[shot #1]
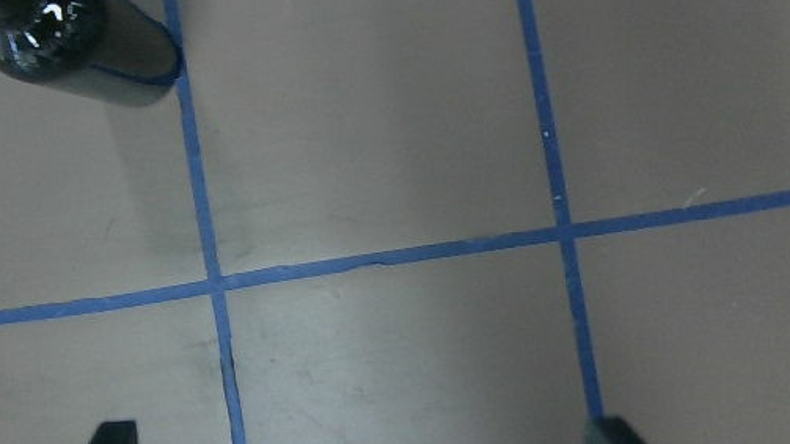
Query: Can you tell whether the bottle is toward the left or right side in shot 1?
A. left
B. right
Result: A
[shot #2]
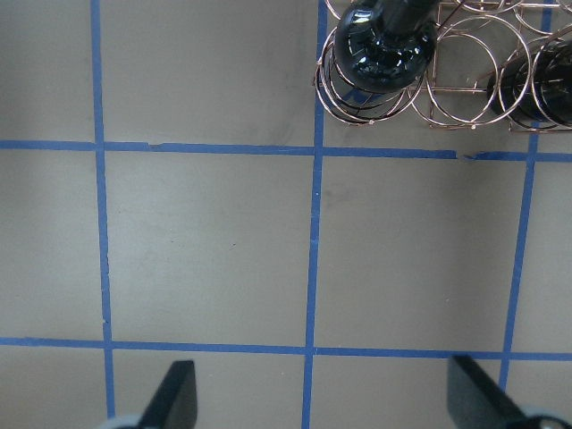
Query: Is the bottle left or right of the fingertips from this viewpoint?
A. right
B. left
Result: A
